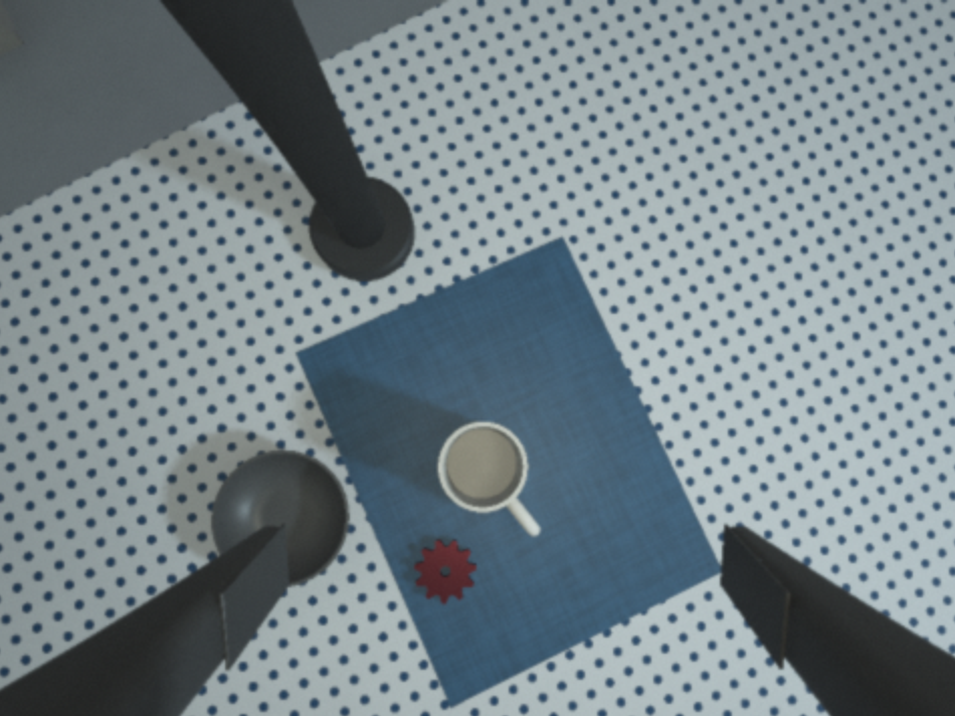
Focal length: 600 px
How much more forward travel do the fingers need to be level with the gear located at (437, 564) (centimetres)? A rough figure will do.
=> 33 cm.
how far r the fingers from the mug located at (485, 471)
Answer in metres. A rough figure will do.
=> 0.37 m in a straight line.
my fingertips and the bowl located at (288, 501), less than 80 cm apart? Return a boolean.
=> true
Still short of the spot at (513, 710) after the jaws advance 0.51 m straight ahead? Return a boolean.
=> false
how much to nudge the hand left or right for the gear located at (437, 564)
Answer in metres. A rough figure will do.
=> 0.06 m left or so.
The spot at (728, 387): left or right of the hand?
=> The answer is right.
